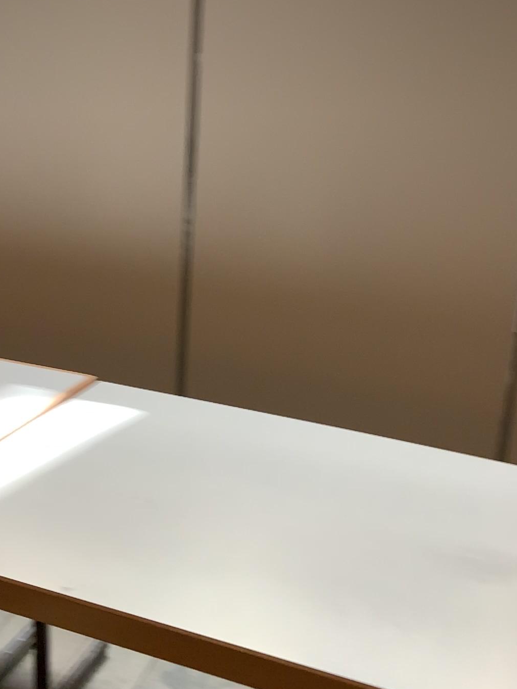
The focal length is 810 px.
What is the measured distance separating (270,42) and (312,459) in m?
1.55

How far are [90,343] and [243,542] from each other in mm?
1917

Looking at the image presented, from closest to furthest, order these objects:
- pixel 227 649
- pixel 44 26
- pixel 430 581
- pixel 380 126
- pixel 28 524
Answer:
pixel 227 649 < pixel 430 581 < pixel 28 524 < pixel 380 126 < pixel 44 26

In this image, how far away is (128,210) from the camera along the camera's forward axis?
3.07 m

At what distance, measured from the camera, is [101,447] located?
1868mm

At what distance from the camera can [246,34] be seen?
2742 millimetres

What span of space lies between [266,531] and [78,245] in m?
1.91

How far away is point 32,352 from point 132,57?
1.27 m

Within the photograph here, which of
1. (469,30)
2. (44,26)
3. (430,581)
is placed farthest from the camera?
(44,26)

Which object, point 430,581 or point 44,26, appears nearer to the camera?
point 430,581

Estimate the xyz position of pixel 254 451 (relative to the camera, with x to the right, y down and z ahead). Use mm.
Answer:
(-9, 245, 1902)

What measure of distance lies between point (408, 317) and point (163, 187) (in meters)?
1.02

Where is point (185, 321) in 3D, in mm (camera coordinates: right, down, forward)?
(-279, -90, 3135)

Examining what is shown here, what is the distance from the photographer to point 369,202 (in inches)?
110

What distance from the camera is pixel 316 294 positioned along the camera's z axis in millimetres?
2941

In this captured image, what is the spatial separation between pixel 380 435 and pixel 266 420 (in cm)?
100

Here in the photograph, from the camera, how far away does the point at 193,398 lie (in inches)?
125

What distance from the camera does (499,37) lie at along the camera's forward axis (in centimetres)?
250

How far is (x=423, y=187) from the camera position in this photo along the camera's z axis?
2.71 meters

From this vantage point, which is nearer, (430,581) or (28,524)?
(430,581)

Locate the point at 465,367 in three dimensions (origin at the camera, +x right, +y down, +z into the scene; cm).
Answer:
(72, 8, 285)

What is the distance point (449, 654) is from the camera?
127 centimetres
